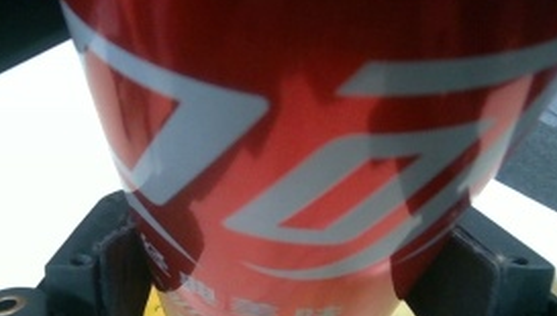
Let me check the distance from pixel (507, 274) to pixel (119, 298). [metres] I get 0.063 metres.
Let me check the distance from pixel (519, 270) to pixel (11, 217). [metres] I get 0.364 metres.
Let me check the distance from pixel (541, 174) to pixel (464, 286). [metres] I get 1.416 metres.
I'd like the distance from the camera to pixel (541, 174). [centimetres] The depth is 130.9 centimetres.
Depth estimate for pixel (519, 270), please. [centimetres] It's about 6.9 centimetres away.
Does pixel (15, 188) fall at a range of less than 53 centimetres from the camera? yes
